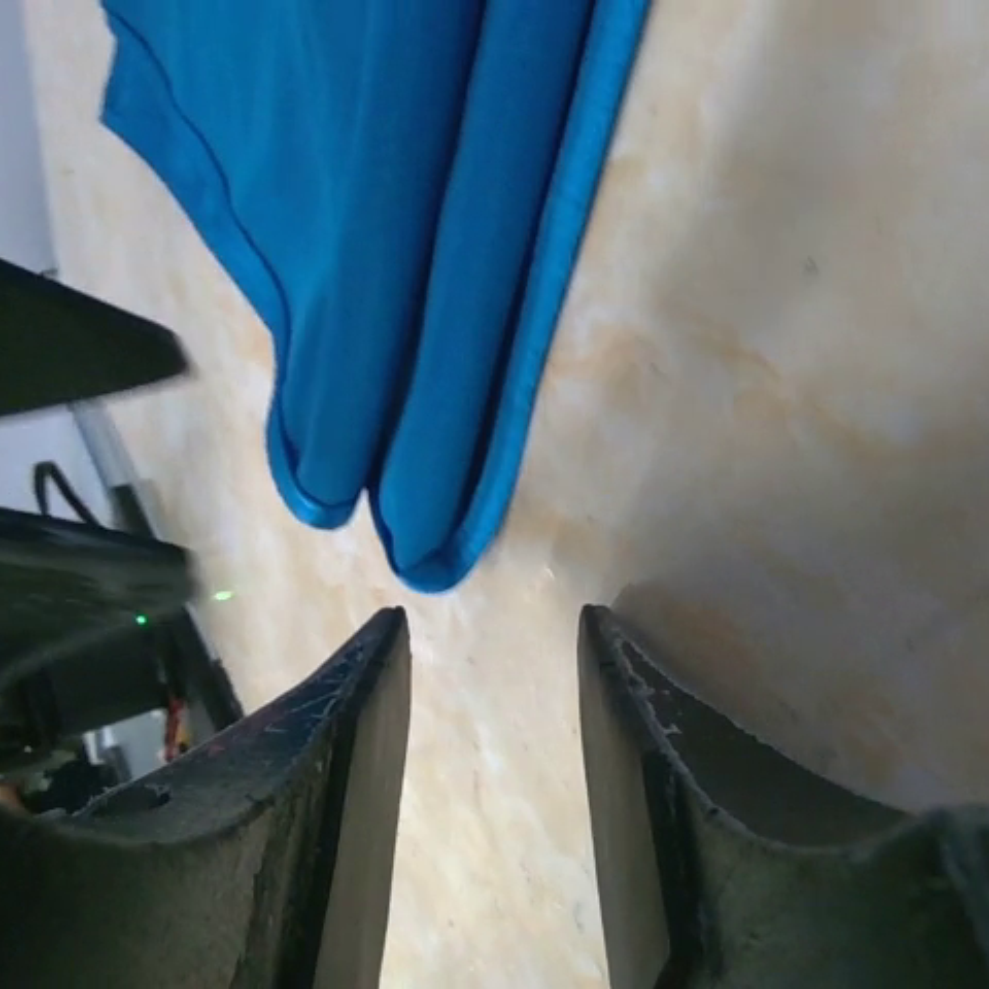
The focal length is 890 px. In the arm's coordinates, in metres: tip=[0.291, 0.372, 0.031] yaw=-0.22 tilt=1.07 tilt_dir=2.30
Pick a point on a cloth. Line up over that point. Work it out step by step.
Cloth: at (369, 134)
Going straight down, the gripper lands at: (568, 601)
Gap right in the image ~ -0.027 m
Gap up in the image ~ 0.076 m
Image right, in the arm's axes = (cos(yaw), sin(yaw)) = (cos(-0.22), sin(-0.22)) = (0.976, -0.218)
Image up, in the arm's axes = (-sin(yaw), cos(yaw)) = (0.218, 0.976)
Move = gap right * image right + gap up * image up = -0.027 * (0.976, -0.218) + 0.076 * (0.218, 0.976) = (-0.010, 0.080) m
Target = tip + move = (0.291, 0.372) + (-0.010, 0.080) = (0.281, 0.452) m
Distance to move = sqrt((-0.010)**2 + 0.080**2) = 0.081 m
Lined up to begin with (within 0.02 m)? 0.081 >= 0.02, so no
